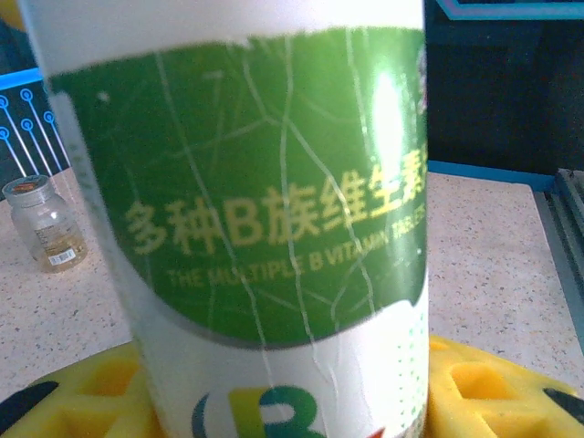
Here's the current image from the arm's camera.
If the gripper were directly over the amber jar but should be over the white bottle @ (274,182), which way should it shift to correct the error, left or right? right
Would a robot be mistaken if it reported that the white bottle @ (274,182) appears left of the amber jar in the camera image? yes
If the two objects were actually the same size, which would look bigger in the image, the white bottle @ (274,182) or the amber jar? the white bottle
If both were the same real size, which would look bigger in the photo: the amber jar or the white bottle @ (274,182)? the white bottle
